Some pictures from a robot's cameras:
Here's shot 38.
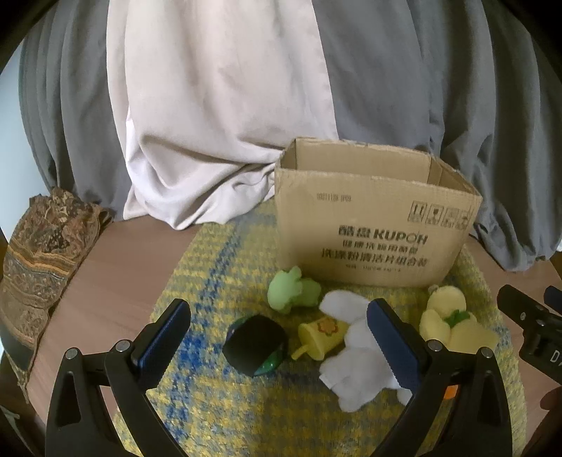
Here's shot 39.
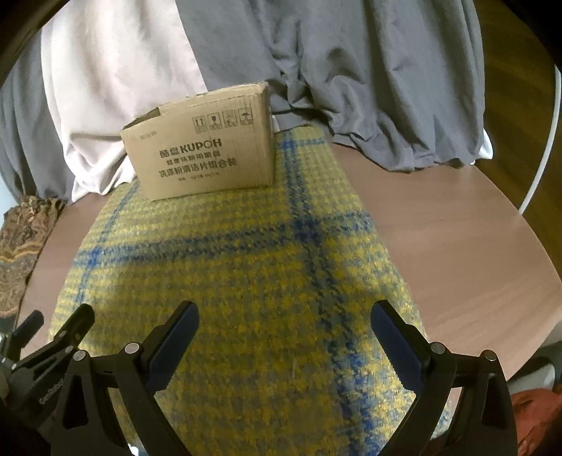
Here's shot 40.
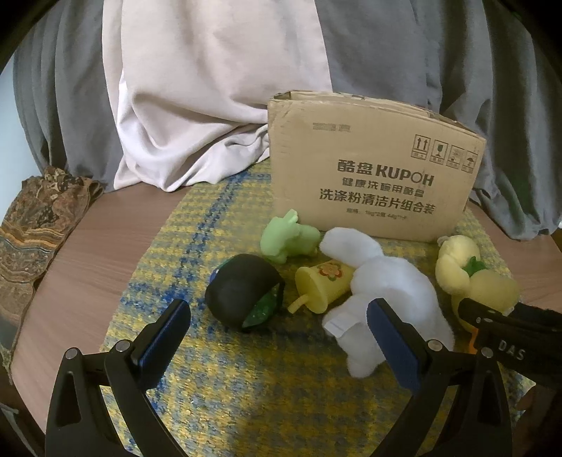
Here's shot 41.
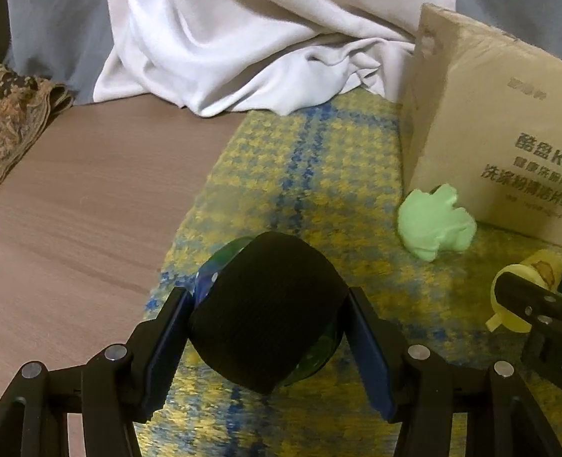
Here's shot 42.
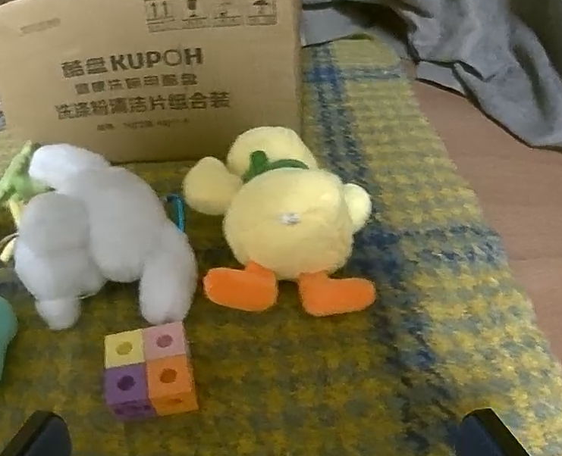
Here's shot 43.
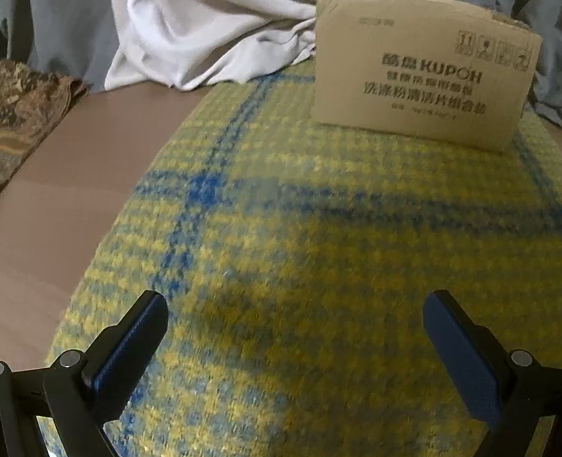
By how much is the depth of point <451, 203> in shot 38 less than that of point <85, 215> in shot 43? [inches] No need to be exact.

4 inches.

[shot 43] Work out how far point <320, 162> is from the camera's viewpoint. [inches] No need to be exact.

Approx. 11 inches.

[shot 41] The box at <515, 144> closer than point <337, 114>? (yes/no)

Yes.

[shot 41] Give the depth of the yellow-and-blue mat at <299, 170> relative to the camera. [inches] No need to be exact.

Approx. 11 inches.

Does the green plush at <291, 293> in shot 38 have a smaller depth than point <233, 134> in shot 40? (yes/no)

Yes.

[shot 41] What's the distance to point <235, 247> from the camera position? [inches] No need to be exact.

Approx. 4 inches.

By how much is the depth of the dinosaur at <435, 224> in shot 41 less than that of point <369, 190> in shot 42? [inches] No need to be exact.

5 inches.

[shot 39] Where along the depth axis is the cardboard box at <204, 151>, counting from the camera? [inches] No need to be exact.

Approx. 11 inches.

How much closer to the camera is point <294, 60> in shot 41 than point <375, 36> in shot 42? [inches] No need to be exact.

9 inches.

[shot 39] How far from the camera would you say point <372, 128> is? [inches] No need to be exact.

Approx. 16 inches.

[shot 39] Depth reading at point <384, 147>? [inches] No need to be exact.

Approx. 15 inches.

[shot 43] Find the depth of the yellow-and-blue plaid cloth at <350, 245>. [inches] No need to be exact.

Approx. 9 inches.

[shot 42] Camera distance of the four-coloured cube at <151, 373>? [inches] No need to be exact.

Approx. 8 inches.

